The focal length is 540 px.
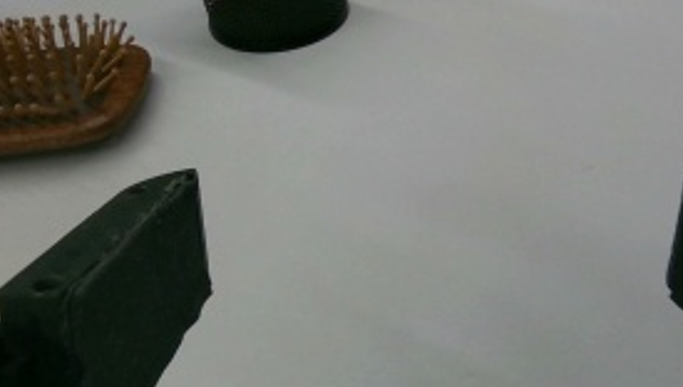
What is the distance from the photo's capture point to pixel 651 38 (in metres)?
0.268

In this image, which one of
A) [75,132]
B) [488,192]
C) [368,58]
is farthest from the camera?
[368,58]

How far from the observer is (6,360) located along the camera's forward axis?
0.065 meters

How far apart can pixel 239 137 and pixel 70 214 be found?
0.074 m

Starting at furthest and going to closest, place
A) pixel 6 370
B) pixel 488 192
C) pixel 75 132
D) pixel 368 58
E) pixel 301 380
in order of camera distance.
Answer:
pixel 368 58 > pixel 75 132 > pixel 488 192 > pixel 301 380 > pixel 6 370

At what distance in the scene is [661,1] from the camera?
0.293 meters

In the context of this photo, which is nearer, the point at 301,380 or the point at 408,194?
the point at 301,380

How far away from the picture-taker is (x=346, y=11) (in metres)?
0.315

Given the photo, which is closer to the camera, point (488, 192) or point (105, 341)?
point (105, 341)

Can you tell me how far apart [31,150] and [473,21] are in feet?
0.756

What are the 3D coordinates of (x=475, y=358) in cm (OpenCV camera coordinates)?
(4.1, 5.0, 16.3)

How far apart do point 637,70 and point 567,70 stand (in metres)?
0.034

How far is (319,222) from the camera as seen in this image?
208 mm

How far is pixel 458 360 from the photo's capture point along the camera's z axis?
0.163 m

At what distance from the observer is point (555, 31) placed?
0.929ft

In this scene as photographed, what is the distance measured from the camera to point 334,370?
0.166 m

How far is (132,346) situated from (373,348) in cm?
10.5

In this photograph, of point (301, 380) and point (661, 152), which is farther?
point (661, 152)

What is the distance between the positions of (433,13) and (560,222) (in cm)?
16.7

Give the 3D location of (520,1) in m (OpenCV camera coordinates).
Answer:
(0.108, -0.116, 0.310)

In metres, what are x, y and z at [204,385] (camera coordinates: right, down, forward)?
(-0.040, 0.057, 0.169)

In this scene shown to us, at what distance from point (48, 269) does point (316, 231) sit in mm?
139

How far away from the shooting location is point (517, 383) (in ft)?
0.510
